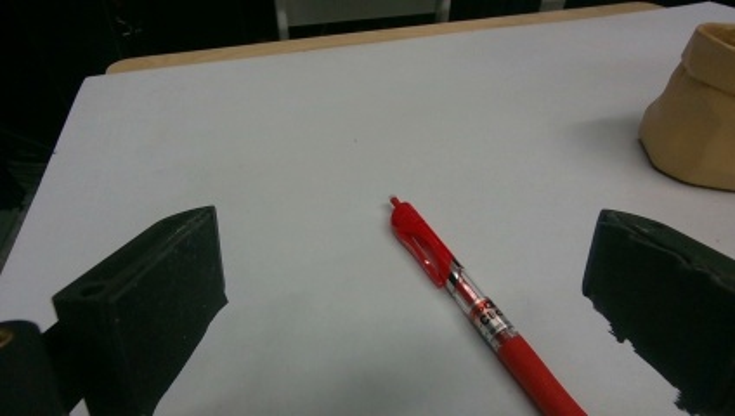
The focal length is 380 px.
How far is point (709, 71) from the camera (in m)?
0.20
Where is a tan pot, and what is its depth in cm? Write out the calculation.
Pixel: (687, 125)
Endpoints: (687, 45), (687, 182)
Size in the image = 182 - 45 = 137 px
True size ~ 8.0 cm
Distance from the camera = focal length * true size / size in the image = 380 * 8.0 / 137 = 22.2 cm
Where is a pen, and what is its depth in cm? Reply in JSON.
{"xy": [442, 267], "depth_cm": 17.3}
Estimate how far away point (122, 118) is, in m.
0.29
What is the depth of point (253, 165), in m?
0.24
